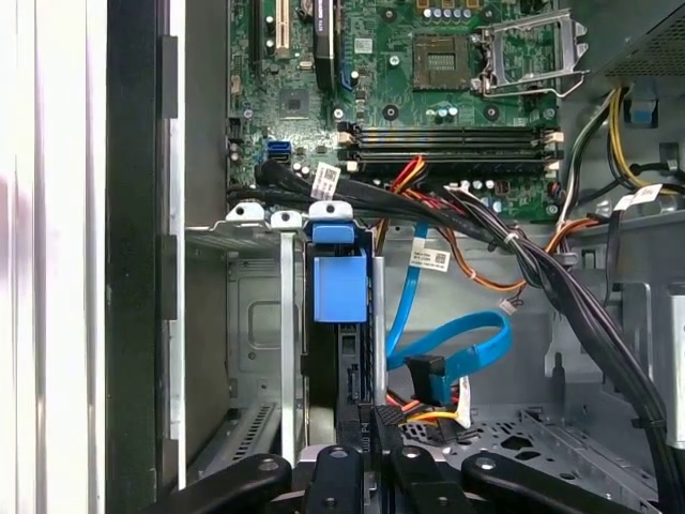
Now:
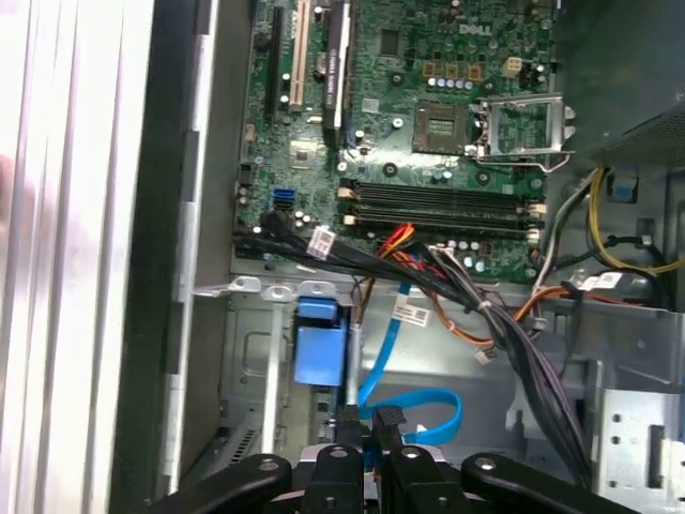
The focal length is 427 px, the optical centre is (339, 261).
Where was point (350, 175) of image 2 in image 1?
[348, 120]
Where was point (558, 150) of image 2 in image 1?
[570, 71]
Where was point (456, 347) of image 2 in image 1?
[478, 298]
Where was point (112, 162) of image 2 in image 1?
[89, 132]
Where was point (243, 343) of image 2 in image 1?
[248, 315]
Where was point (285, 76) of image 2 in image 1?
[268, 19]
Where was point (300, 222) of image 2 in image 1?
[299, 174]
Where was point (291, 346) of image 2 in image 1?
[306, 282]
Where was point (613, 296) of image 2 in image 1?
[655, 209]
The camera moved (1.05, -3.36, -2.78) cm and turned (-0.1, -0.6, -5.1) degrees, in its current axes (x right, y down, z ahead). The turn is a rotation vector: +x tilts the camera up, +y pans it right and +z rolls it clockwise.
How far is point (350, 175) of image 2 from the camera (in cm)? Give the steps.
Match in image 1: (348, 120)
Lens distortion: small
Without the rotation = (348, 120) rotated by (0.1, 0.6, 5.1) degrees = (365, 121)
Parallax in y = 121 - 175 = -54 px
Pixels from centre = 121 - 261 = -140 px
Depth = (focal length × move down - pixels from centre × move ahead) / parallax = (427 × (-3.36) - (-140) × (-2.78)) / (-54) = (-1434.72 - 389.2) / (-54) = -1823.92 / (-54) = 33.8 cm
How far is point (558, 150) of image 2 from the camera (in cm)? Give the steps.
Match in image 1: (570, 71)
Lens distortion: small
Without the rotation = (570, 71) rotated by (0.1, 0.6, 5.1) degrees = (592, 91)
Parallax in y = 91 - 150 = -59 px
Pixels from centre = 91 - 261 = -170 px
Depth = (focal length × move down - pixels from centre × move ahead) / parallax = (427 × (-3.36) - (-170) × (-2.78)) / (-59) = (-1434.72 - 472.6) / (-59) = -1907.32 / (-59) = 32.3 cm
